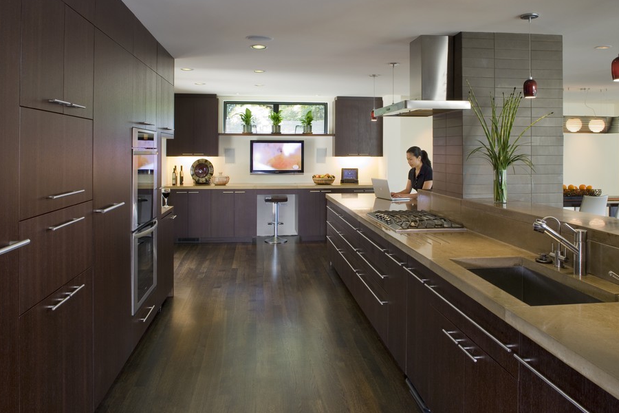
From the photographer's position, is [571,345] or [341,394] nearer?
[571,345]

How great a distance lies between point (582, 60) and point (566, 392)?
525 cm

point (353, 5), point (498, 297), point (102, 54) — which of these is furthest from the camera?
point (353, 5)

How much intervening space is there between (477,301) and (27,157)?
178 cm

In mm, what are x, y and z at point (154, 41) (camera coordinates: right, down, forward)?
(-1307, -1388, 4520)

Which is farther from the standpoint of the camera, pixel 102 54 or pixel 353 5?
pixel 353 5

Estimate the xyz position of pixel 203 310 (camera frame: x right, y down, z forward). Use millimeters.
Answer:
(-958, 946, 4832)

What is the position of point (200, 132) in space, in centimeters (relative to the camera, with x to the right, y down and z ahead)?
(-182, -123, 891)

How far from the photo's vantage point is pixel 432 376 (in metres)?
2.69

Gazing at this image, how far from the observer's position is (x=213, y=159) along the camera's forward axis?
9362mm

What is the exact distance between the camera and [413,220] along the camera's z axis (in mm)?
3924

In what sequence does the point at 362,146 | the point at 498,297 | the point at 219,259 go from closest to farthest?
1. the point at 498,297
2. the point at 219,259
3. the point at 362,146

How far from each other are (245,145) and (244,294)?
4.45 m

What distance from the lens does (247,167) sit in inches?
372

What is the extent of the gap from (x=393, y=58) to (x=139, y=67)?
2.75 meters

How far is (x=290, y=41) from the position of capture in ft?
15.6

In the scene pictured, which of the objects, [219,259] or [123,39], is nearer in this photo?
[123,39]

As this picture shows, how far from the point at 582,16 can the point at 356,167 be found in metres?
5.88

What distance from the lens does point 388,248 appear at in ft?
11.7

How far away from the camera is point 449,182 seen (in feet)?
15.0

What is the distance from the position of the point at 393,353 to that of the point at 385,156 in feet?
19.6

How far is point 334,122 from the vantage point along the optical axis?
928 cm

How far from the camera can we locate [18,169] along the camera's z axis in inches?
74.5
